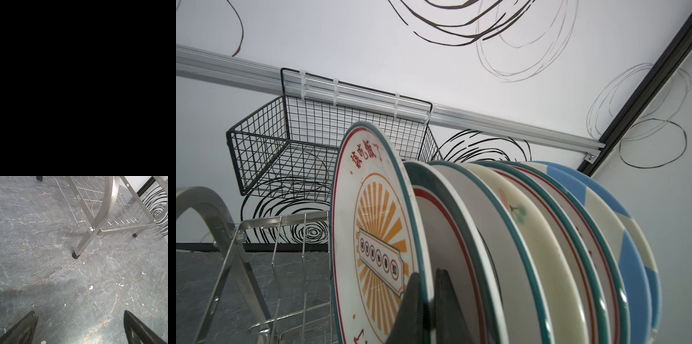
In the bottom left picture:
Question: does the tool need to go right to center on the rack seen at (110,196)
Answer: Yes

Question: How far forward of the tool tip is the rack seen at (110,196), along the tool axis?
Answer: 2.7 in along the approach axis.

